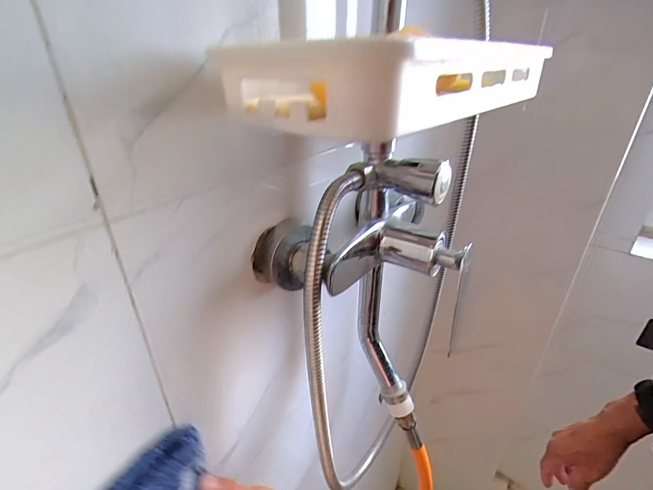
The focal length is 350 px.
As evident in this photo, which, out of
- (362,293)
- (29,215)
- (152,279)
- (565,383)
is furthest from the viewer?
(565,383)

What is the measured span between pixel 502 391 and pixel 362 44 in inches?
39.13

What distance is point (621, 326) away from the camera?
78.2cm

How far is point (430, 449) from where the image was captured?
978mm

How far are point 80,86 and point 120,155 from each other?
3.3cm

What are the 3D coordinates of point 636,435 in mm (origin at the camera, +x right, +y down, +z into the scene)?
(398, 244, 447)

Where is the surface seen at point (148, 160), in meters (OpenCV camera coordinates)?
(-0.096, -0.045, 0.187)

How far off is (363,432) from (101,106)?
515 millimetres

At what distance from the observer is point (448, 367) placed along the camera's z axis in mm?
824

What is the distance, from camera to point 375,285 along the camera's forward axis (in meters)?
0.354

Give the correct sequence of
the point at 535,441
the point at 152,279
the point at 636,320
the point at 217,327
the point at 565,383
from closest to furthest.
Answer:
1. the point at 152,279
2. the point at 217,327
3. the point at 636,320
4. the point at 565,383
5. the point at 535,441

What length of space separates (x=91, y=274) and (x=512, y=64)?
0.289m

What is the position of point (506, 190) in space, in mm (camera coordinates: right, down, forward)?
(320, -96, 618)

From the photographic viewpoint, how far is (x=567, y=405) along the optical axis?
92.9 cm

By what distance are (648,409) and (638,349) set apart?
1.558 ft

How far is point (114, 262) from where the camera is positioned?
0.191 metres

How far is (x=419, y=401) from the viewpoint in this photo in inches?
36.21

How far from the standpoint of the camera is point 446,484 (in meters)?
1.021

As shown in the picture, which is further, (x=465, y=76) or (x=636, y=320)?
(x=636, y=320)

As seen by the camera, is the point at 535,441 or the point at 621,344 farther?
the point at 535,441

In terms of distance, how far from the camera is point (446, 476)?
3.335ft

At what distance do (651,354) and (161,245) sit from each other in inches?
41.12

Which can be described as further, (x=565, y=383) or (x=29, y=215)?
(x=565, y=383)
